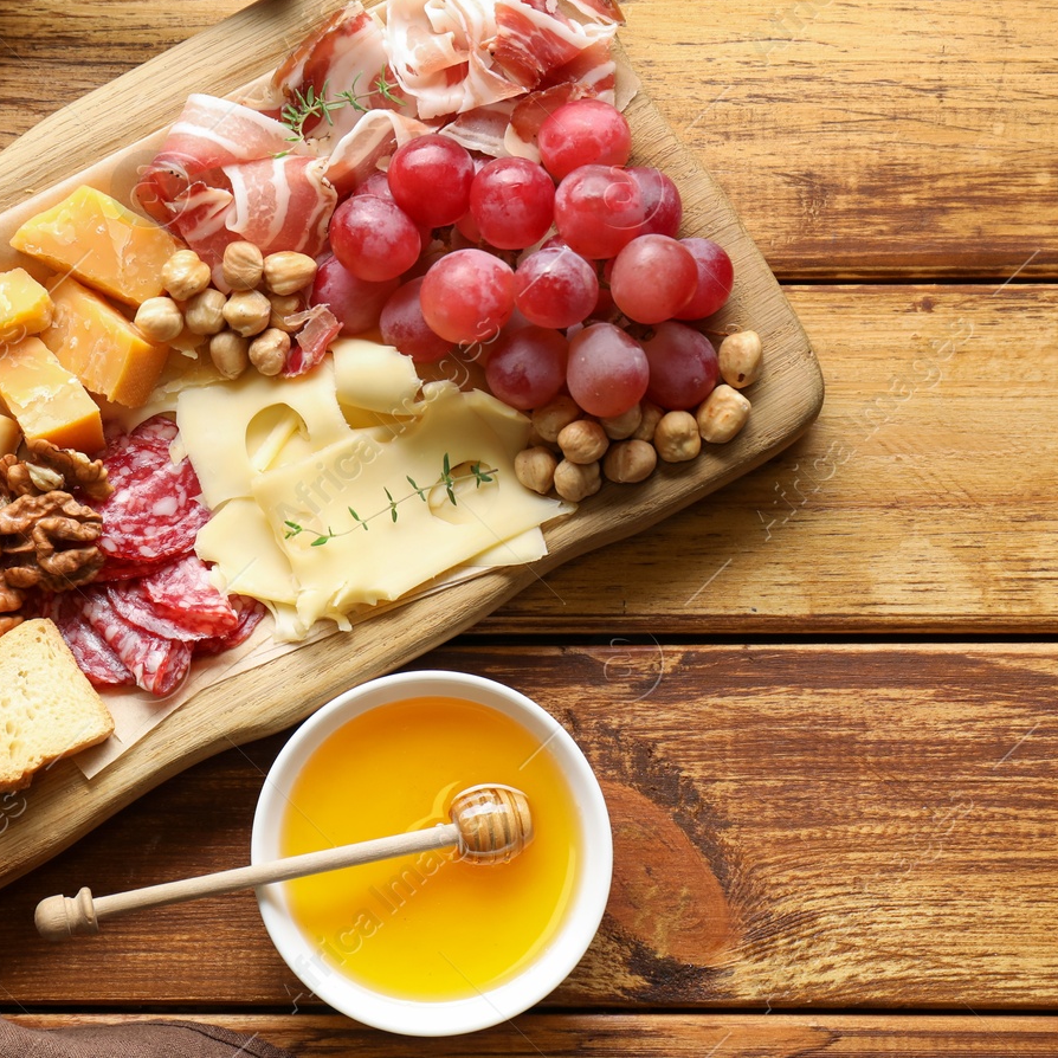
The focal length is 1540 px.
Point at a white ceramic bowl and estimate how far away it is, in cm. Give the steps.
Position in the image: (513, 987)
Opposite edges: (421, 672), (452, 1032)
Size in pixels = sqrt((452 - 421)^2 + (1032 - 672)^2) = 361 px
True size ≈ 11.4 cm
Distance from the camera = focal length * true size / size in pixels = 1540 * 11.4 / 361 = 48.6 cm
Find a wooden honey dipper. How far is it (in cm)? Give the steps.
Position in the image: (465, 831)
Opposite edges: (33, 922), (529, 817)
Size in pixels = sqrt((529 - 33)^2 + (922 - 817)^2) = 507 px
True size ≈ 15.7 cm
Distance from the camera = focal length * true size / size in pixels = 1540 * 15.7 / 507 = 47.7 cm
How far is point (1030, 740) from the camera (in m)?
0.539
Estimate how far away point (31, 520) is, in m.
0.506
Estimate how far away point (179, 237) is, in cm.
52.7
